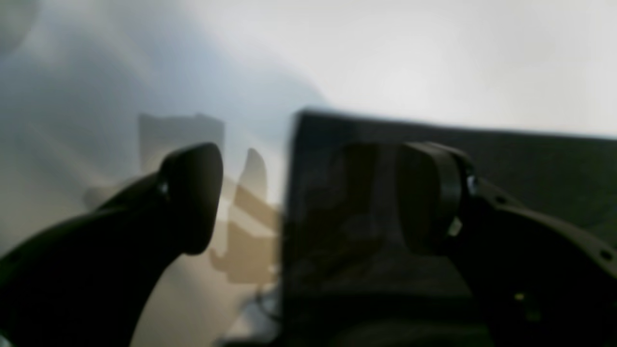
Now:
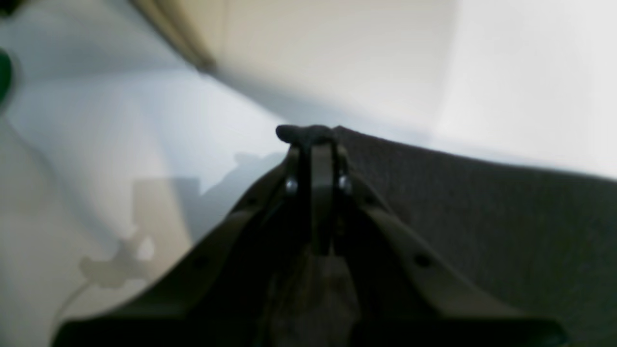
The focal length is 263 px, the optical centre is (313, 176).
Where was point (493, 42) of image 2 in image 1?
out of view
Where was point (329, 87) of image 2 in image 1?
out of view
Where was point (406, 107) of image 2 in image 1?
out of view
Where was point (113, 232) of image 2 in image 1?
[101, 71]
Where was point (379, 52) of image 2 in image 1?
out of view
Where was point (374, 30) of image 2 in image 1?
out of view
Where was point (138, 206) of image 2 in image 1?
[129, 24]
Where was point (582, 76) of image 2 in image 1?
out of view
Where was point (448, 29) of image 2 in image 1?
out of view
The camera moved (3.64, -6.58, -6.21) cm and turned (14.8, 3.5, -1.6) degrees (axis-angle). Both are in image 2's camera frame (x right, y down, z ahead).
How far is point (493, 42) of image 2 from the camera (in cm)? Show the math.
Match in image 1: out of view, so can't triangulate
Depth: about 19.4 cm
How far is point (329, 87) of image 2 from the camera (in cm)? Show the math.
Match in image 1: out of view, so can't triangulate
Depth: about 19.6 cm
